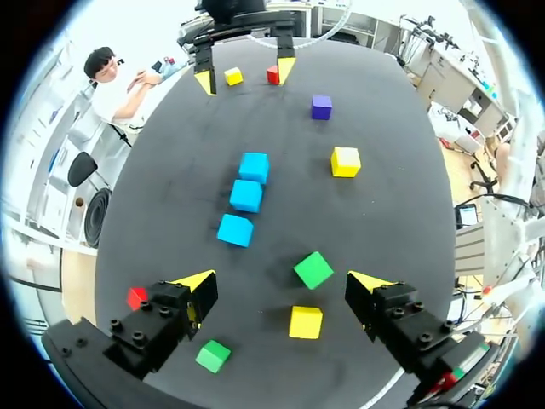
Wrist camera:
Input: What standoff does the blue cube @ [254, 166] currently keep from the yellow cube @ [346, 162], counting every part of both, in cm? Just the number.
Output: 8.5
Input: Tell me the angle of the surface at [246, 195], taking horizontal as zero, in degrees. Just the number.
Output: 1
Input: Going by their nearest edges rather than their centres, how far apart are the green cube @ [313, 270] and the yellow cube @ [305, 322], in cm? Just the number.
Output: 2.6
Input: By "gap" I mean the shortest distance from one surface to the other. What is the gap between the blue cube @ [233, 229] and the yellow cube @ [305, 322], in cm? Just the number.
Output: 8.7
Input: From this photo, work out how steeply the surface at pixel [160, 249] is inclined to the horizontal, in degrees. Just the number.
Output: 0
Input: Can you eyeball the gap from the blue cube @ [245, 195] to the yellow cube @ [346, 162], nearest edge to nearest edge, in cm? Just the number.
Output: 9.6
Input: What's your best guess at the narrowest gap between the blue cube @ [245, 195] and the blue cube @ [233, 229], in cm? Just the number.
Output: 1.2
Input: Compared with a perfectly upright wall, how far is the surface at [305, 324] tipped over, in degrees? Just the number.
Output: 89
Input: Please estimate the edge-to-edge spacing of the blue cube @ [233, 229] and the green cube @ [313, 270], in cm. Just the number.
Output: 6.0
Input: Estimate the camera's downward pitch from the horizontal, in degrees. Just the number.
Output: 70
